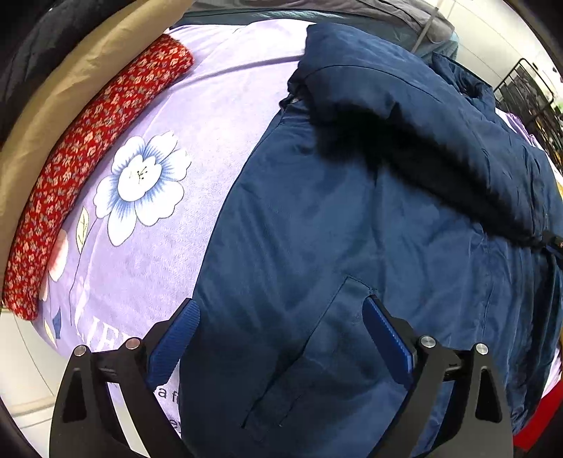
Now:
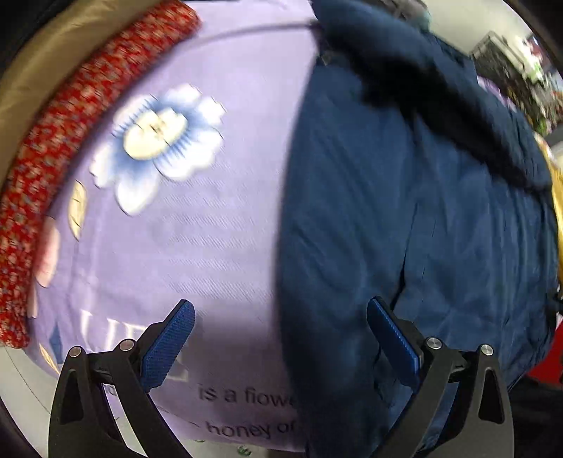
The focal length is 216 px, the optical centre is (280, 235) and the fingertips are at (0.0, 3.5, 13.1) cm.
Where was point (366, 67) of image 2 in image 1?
[319, 116]
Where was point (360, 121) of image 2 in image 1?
[305, 177]
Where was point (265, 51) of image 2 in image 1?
[245, 93]
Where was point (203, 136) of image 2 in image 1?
[169, 187]
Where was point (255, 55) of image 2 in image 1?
[234, 98]
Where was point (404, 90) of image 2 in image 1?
[375, 136]
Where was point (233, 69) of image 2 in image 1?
[211, 115]
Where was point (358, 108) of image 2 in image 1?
[306, 162]
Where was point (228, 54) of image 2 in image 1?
[211, 97]
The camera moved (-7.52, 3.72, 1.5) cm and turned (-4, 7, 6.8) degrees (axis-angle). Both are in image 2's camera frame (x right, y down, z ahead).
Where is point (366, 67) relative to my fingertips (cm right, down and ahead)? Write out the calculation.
Match in image 1: (319, 116)
Lens distortion: too large to triangulate
Depth ≈ 14.6 cm
Right of the camera ≈ 8.1 cm
Down from the camera ≈ -16.0 cm
From the fingertips = (right, down, depth) - fingertips = (8.1, -16.0, 14.6) - (0.0, 3.5, 13.1) = (8.1, -19.5, 1.5) cm
Would the fingertips close on that exact spot? no
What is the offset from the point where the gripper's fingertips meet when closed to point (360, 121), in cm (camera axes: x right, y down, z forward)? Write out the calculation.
Match in image 1: (305, 177)
Lens distortion: too large to triangulate
Depth ≈ 15.1 cm
Right of the camera ≈ 6.6 cm
Down from the camera ≈ -9.4 cm
From the fingertips = (right, down, depth) - fingertips = (6.6, -9.4, 15.1) - (0.0, 3.5, 13.1) = (6.6, -12.9, 2.0) cm
Would the fingertips close on that exact spot? no
